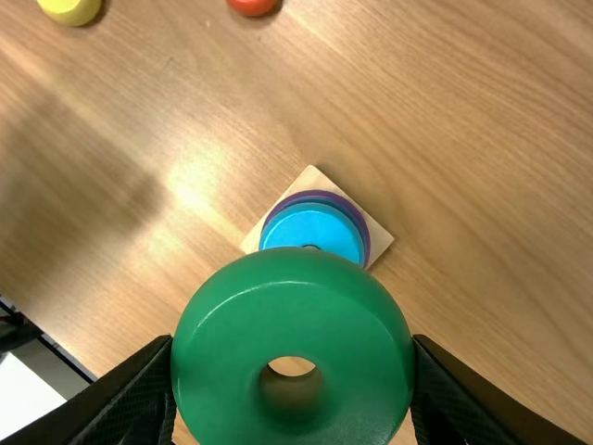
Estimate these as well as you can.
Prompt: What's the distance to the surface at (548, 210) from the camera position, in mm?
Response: I'd estimate 270mm.

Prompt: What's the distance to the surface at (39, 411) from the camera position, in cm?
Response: 33.0cm.

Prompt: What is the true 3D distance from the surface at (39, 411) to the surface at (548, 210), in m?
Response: It's about 0.471m.

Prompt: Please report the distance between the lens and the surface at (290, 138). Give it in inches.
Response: The surface at (290, 138) sits about 11.1in away.

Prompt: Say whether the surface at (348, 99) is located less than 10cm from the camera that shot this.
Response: Nope.

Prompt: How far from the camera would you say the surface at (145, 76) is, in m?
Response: Maybe 0.288m.

